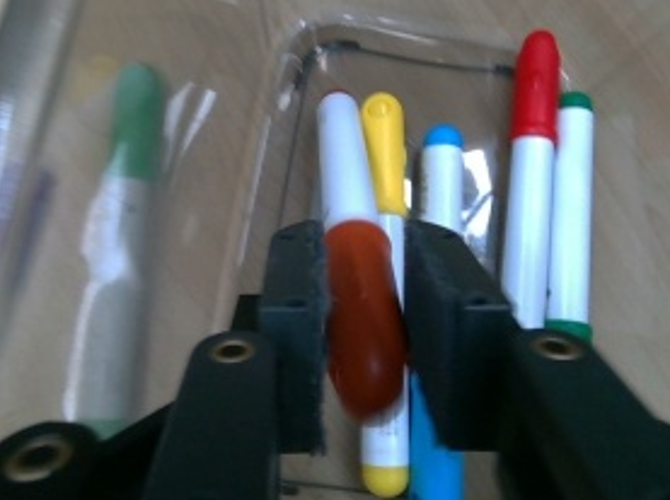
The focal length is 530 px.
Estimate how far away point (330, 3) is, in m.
0.220
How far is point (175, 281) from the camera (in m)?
0.190
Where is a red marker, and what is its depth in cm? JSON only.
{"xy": [535, 155], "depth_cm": 18.8}
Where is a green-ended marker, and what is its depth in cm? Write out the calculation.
Location: (572, 216)
Opposite edges: (551, 215), (590, 216)
Size in pixels = √((590 − 551)² + (216 − 215)²) = 39 px
Actual size ≈ 1.4 cm
Depth = focal length × actual size ÷ size in pixels = 530 × 1.4 ÷ 39 = 19.0 cm
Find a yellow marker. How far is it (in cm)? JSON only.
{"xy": [383, 143], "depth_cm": 18.3}
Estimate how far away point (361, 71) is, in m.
0.214
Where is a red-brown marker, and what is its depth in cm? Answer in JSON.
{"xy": [361, 288], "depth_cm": 9.7}
